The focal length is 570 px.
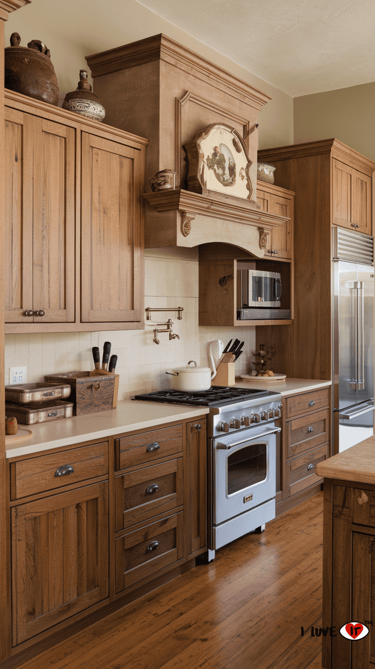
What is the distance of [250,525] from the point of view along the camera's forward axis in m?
3.47

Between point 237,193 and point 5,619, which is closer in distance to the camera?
point 5,619

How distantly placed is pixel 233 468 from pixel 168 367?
87 cm

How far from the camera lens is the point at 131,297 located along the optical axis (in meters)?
3.12

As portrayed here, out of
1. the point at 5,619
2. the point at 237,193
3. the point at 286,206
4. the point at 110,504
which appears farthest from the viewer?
the point at 286,206

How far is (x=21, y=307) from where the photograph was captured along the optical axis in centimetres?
245

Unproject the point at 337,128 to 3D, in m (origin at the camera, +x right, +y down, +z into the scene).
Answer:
(1.38, -1.90, 5.23)

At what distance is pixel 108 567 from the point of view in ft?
8.30

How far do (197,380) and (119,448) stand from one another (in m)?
1.06

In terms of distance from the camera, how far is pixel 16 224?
95.2 inches

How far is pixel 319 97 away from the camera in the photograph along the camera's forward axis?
529 cm

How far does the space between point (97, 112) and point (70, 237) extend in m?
0.72

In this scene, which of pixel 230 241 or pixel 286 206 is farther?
pixel 286 206

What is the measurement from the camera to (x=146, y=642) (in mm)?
2412

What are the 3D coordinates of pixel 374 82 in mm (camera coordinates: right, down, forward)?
(1664, -2240, 5043)

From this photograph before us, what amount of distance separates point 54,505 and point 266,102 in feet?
10.2

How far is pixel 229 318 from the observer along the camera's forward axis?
13.2 ft

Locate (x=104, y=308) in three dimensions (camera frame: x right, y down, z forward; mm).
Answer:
(-428, -136, 2930)

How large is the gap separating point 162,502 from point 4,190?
164 cm

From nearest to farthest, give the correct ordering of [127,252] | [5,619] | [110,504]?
[5,619], [110,504], [127,252]

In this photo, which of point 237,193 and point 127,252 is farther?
point 237,193

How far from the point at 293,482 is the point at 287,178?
8.06ft

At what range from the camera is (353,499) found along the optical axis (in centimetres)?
195
